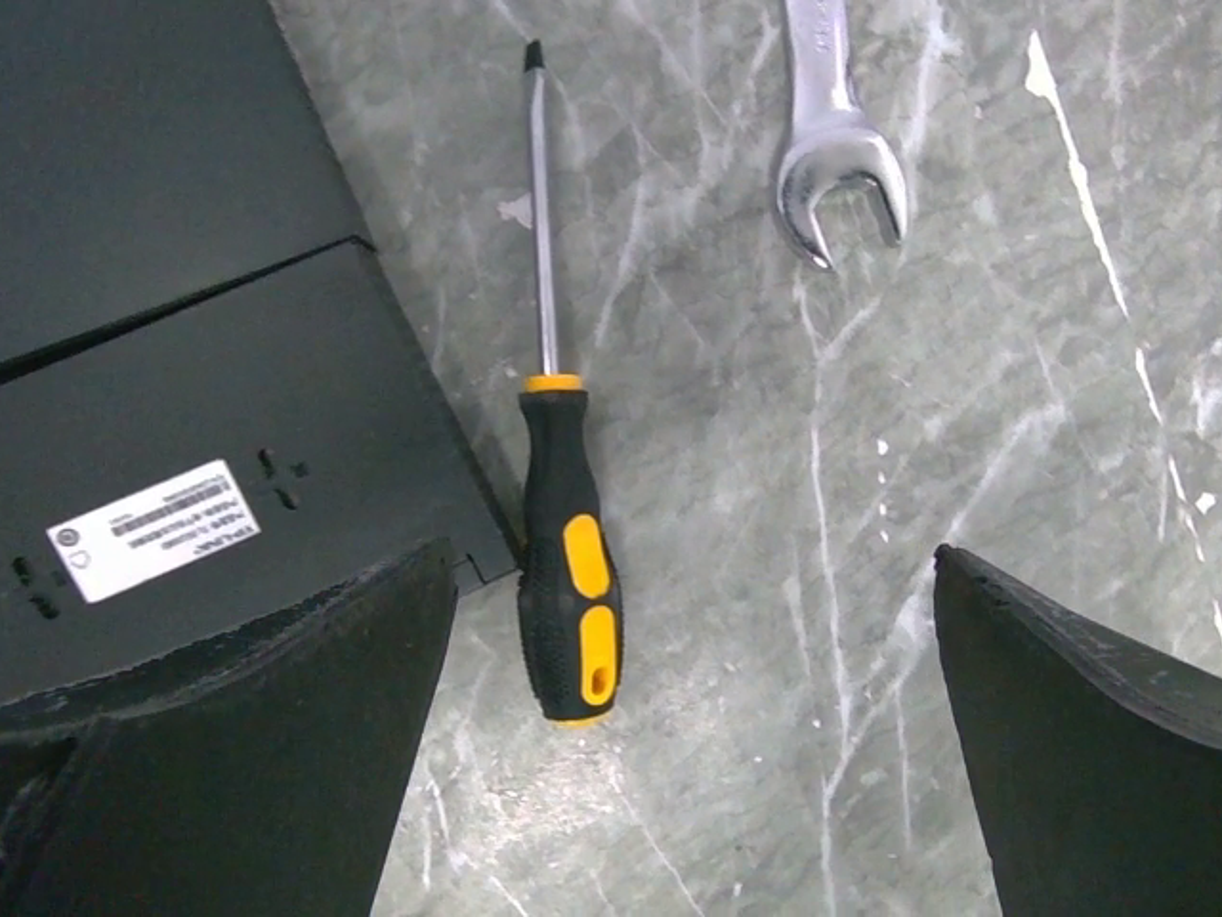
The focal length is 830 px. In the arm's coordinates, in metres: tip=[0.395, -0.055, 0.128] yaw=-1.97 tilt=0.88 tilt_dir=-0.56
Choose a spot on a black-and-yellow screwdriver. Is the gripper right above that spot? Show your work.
Black-and-yellow screwdriver: at (573, 629)
Going straight down, the gripper lands at: (639, 510)
Offset right in the image: about -0.020 m
Offset up in the image: about -0.031 m
Image right, in the arm's axes = (cos(yaw), sin(yaw)) = (cos(-1.97), sin(-1.97)) = (-0.389, -0.921)
Image up, in the arm's axes = (-sin(yaw), cos(yaw)) = (0.921, -0.389)
Move = offset right * image right + offset up * image up = -0.020 * (-0.389, -0.921) + (-0.031) * (0.921, -0.389) = (-0.021, 0.030) m
Goal = tip + move = (0.395, -0.055) + (-0.021, 0.030) = (0.374, -0.025) m
Length of the move = sqrt((-0.021)^2 + 0.030^2) = 0.037 m
Lined up (within 0.02 m)? 0.037 >= 0.02, so no
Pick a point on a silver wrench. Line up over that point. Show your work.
Silver wrench: at (837, 148)
Going straight down, the gripper lands at: (639, 510)
Offset right in the image: about 0.059 m
Offset up in the image: about 0.114 m
Image right, in the arm's axes = (cos(yaw), sin(yaw)) = (cos(-1.97), sin(-1.97)) = (-0.389, -0.921)
Image up, in the arm's axes = (-sin(yaw), cos(yaw)) = (0.921, -0.389)
Move = offset right * image right + offset up * image up = 0.059 * (-0.389, -0.921) + 0.114 * (0.921, -0.389) = (0.082, -0.099) m
Goal = tip + move = (0.395, -0.055) + (0.082, -0.099) = (0.477, -0.154) m
Length of the move = sqrt(0.082^2 + (-0.099)^2) = 0.129 m
Lined up before the move (within 0.02 m)? 0.129 >= 0.02, so no
